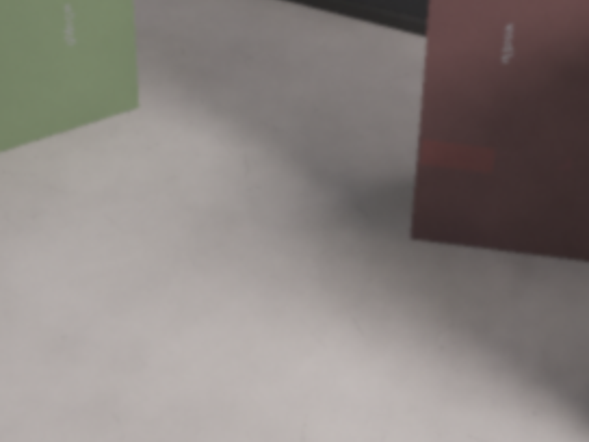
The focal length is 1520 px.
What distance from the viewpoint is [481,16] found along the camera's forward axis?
0.45 m

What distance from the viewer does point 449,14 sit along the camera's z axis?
1.478 feet

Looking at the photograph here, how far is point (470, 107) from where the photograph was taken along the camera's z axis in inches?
18.44

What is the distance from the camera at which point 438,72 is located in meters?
0.46

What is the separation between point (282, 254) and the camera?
1.631 feet
